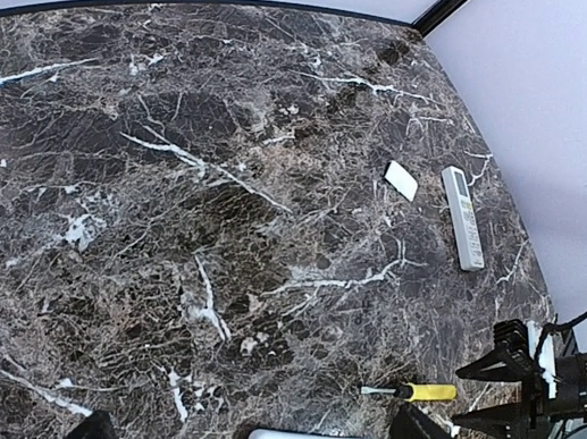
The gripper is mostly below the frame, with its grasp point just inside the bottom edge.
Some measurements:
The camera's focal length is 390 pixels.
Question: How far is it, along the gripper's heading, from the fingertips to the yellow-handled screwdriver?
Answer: The yellow-handled screwdriver: 7.1 inches.

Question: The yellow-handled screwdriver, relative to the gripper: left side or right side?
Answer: Hmm, right.

